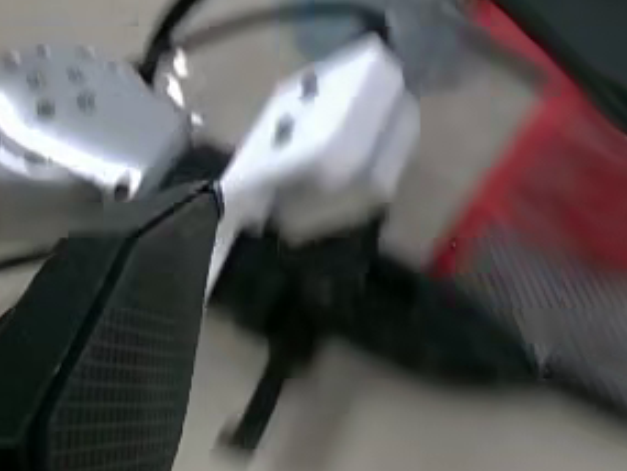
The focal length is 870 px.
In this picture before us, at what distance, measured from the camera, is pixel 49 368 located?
0.225 feet

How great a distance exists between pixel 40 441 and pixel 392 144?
0.185 m

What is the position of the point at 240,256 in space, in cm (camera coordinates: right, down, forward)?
(-2.2, 0.6, 27.1)

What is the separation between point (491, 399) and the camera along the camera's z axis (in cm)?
30.8

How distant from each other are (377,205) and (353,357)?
9.8 cm

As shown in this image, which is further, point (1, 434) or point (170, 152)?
point (170, 152)

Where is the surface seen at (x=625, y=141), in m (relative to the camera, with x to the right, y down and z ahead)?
(0.139, -0.041, 0.373)

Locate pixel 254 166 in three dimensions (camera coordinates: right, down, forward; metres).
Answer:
(-0.016, -0.020, 0.248)

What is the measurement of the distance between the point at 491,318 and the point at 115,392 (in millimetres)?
256

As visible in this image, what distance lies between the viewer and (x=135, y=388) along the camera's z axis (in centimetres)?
8.0

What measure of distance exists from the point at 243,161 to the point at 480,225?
0.430 ft

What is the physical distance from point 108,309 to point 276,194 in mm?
171

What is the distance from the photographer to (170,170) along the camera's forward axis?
25.9 cm

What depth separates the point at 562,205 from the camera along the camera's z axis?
359mm

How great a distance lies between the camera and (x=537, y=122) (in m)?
0.380

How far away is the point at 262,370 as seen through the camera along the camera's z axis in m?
0.324

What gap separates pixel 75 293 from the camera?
0.076 metres

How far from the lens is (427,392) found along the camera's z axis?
1.026 feet

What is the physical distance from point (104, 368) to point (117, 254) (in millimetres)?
11
